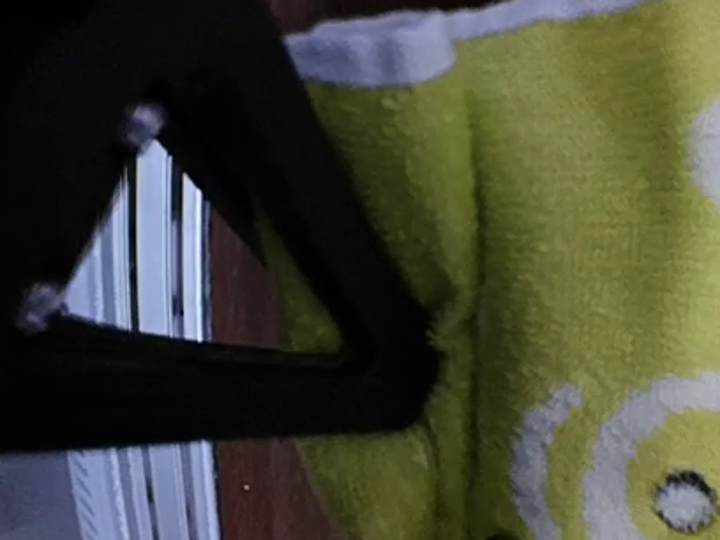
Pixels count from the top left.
Camera-to-point [622, 6] range?
A. 6.9 centimeters
B. 4.8 centimeters

A

Distance from point [632, 415] to point [585, 274]? Measure in cm.

1.9 centimeters

Estimate the depth separation of point [142, 233] relative to point [585, 274].
A. 5.1 centimeters
B. 11.0 centimeters
C. 3.5 centimeters
D. 7.5 centimeters

B

Estimate the camera's range to point [262, 82].
A. 3.0 centimeters
B. 6.2 centimeters

B

distance from point [255, 286] to point [622, 6]?
A. 5.7 centimeters
B. 10.4 centimeters

B

